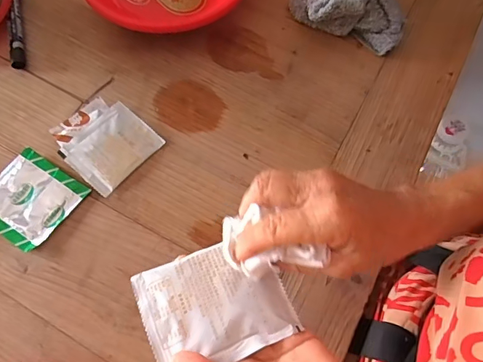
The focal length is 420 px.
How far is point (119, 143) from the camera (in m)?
0.400
